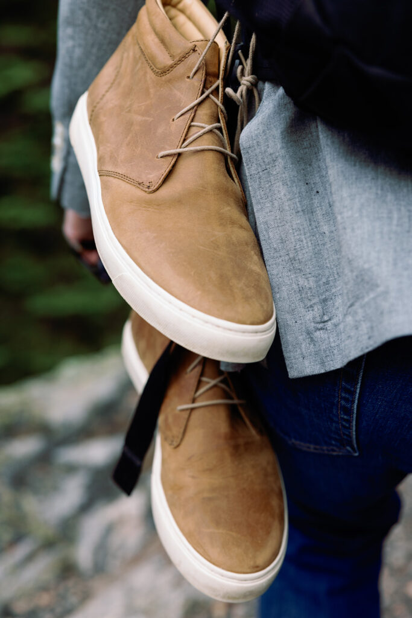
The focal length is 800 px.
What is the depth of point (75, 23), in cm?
80.6
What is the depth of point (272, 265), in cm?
64.9
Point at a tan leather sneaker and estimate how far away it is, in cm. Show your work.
Pixel: (212, 475)
Endpoints: (133, 312), (249, 598)
Span in the image = √((249 - 133)² + (598 - 312)²) = 309 px
Real span ≈ 29.0 cm
Depth = focal length · real span / span in the image = 800 · 29.0 / 309 = 75.1 cm
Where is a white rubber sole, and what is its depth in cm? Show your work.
Pixel: (147, 290)
Endpoints: (69, 129), (227, 361)
Span in the image = √((227 - 69)² + (361 - 129)²) = 281 px
Real span ≈ 22.0 cm
Depth = focal length · real span / span in the image = 800 · 22.0 / 281 = 62.6 cm
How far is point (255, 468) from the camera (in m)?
0.758
